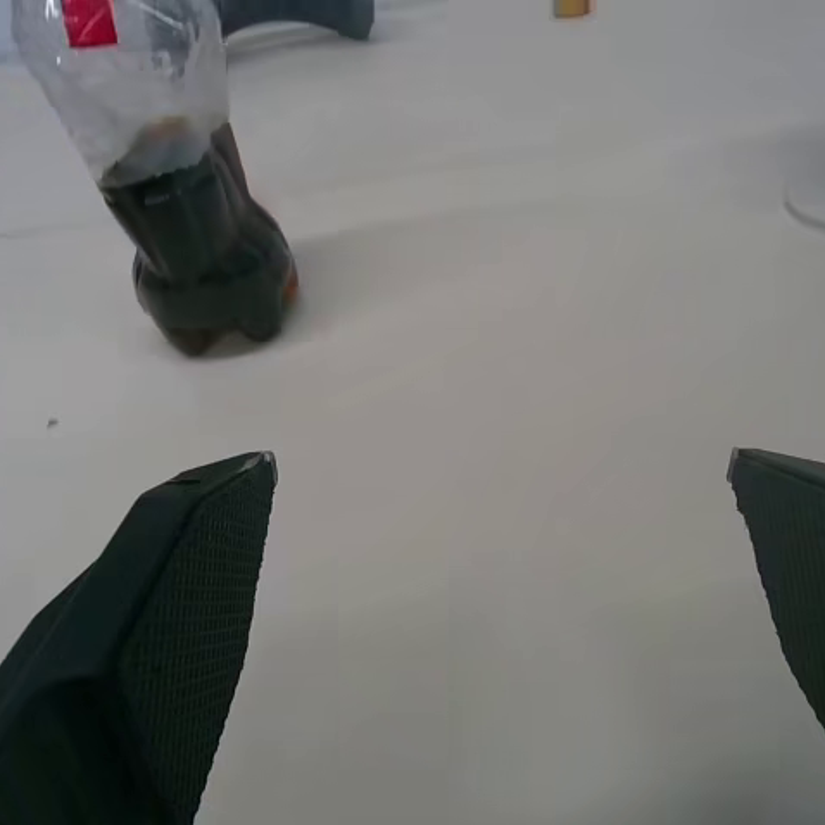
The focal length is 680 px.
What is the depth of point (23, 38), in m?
0.181
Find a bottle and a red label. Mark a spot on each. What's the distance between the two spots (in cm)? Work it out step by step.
Bottle: at (128, 69), depth: about 18.3 cm
Red label: at (94, 30), depth: about 17.6 cm
Gap in the image plane: about 0.9 cm
Depth gap = 18.3 - 17.6 = 0.7 cm
Total distance = sqrt(gap in the image plane^2 + depth gap^2) = sqrt(0.9^2 + 0.7^2) = 1.1 cm
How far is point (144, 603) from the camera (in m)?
0.062
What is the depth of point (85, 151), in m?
0.194
